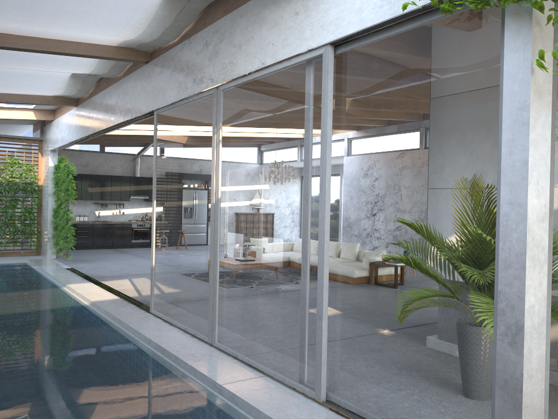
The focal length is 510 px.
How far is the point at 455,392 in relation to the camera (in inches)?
119

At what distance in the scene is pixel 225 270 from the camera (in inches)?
204

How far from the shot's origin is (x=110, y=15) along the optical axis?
18.2 ft

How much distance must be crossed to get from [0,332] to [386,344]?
4717mm

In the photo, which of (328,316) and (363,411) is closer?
(363,411)

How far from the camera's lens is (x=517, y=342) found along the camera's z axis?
2.59m

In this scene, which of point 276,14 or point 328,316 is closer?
point 328,316

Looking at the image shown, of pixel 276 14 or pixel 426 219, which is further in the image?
pixel 276 14

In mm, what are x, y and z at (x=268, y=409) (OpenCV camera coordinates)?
(-80, 1469, 3761)

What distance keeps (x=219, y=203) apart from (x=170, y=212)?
1.32 meters

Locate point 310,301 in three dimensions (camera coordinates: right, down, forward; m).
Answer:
(0.25, 0.72, 4.03)

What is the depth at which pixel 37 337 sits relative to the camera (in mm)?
5805

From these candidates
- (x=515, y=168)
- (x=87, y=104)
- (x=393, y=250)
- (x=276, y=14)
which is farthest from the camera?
(x=87, y=104)

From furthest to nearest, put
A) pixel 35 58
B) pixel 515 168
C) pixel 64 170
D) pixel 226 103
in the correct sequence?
pixel 64 170 > pixel 35 58 > pixel 226 103 > pixel 515 168

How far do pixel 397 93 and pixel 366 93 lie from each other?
0.98 ft

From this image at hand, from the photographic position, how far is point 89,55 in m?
6.65

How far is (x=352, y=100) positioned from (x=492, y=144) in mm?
1235

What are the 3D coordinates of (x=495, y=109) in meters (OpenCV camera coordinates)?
(1.20, -0.55, 2.82)

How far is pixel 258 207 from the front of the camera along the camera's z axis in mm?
4680

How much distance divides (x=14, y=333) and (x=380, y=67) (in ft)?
16.7

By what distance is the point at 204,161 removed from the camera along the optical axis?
5624mm

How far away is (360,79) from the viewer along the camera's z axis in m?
3.71

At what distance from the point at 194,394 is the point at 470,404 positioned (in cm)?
222
